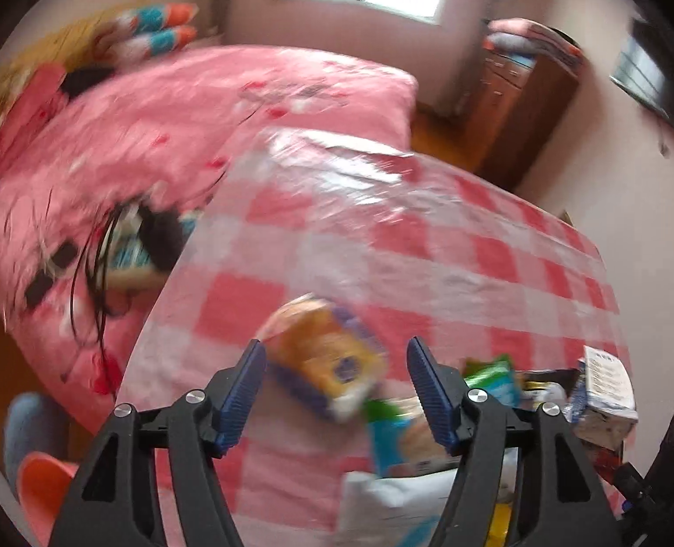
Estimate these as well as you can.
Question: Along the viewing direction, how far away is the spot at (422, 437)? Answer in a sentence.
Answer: Relative to the camera, the spot at (422, 437) sits at a depth of 12.4 centimeters.

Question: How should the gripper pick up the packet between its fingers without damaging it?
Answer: Close the fingers slowly and squeeze lightly, since the packet looks soft and could be crushed or torn.

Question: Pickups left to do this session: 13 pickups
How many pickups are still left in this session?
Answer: There are 13 pickups left to do this session.

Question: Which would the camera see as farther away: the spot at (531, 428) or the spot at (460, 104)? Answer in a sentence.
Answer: As for the spot at (531, 428) and the spot at (460, 104), the farther away is the spot at (460, 104).

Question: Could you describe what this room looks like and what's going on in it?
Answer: This looks like a bedroom, with a table in front of a bed and a wooden cabinet near the far wall. Several packets and a box are on the table, and a black gripper reaches in from the bottom of the view. Some dark cables lie on the bed.

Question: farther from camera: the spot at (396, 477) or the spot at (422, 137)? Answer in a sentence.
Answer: Between the spot at (396, 477) and the spot at (422, 137), the object deeper in the scene is the spot at (422, 137).

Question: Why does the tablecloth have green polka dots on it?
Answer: It doesn't have green polka dots; the tablecloth has a red and white checked pattern.

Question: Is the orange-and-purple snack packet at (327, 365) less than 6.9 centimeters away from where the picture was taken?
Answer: No

